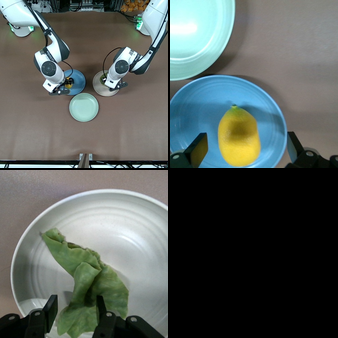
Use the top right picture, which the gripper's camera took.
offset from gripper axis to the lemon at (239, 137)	left 0.011 m; down 0.008 m
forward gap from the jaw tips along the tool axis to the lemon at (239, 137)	0.007 m
